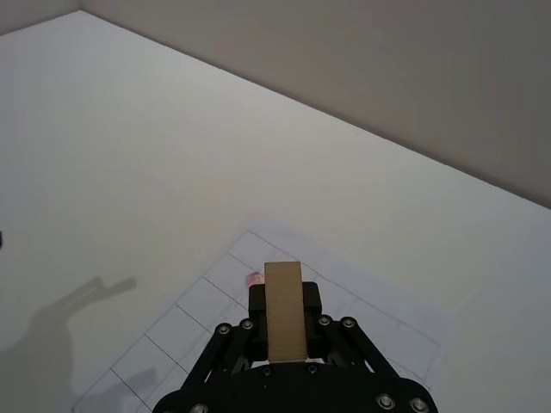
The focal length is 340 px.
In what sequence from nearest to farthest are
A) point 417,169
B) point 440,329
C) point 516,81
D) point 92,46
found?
1. point 440,329
2. point 516,81
3. point 417,169
4. point 92,46

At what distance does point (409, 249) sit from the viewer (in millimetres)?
317

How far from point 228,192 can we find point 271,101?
0.556 feet

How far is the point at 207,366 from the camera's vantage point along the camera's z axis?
0.127 metres

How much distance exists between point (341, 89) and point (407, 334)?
0.944 ft

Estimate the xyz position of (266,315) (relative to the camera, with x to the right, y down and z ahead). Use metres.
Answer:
(-0.003, 0.050, 0.157)

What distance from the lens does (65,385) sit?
24.8 cm

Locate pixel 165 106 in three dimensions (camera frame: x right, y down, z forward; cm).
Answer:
(-14.8, -13.7, 46.1)

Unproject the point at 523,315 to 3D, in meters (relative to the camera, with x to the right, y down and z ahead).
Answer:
(0.206, 0.090, 0.278)

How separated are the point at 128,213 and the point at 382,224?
258mm

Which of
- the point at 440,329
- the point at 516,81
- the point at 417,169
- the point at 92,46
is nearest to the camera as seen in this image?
the point at 440,329

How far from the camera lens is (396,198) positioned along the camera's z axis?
0.354 m

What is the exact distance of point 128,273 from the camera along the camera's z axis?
0.307 metres

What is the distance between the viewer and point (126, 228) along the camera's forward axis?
1.109 ft

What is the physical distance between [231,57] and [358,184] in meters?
0.283

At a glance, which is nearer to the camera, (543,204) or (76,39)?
(543,204)

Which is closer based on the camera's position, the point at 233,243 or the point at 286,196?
the point at 233,243

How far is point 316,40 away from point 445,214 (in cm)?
24.4

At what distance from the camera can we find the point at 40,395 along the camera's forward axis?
0.800ft

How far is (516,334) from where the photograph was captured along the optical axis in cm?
26.9

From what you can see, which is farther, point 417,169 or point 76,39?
point 76,39

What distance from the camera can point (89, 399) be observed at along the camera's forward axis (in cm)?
24.2

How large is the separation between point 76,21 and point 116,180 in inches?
17.46
